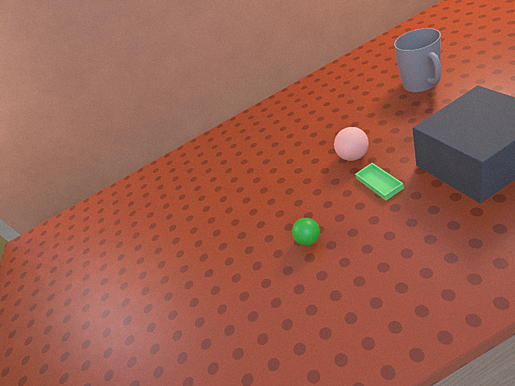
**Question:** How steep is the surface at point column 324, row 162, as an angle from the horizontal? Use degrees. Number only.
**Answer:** 0

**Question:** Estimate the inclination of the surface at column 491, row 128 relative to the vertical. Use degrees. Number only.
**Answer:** 90

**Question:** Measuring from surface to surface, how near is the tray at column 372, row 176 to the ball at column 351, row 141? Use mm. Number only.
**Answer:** 21

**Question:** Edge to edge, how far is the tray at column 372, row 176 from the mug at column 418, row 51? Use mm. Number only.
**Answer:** 201

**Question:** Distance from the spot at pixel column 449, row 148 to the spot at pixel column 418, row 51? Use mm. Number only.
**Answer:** 244

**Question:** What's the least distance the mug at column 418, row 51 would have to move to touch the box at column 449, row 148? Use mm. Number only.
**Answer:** 104

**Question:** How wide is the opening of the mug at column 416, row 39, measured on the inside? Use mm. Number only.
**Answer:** 73

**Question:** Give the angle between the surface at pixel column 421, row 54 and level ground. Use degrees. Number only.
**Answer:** 89

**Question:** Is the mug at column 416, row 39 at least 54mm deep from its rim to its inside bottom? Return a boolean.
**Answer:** True

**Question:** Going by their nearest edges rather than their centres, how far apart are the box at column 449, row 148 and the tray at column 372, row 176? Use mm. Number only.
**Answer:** 44

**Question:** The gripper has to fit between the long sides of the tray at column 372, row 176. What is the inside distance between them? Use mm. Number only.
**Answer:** 30

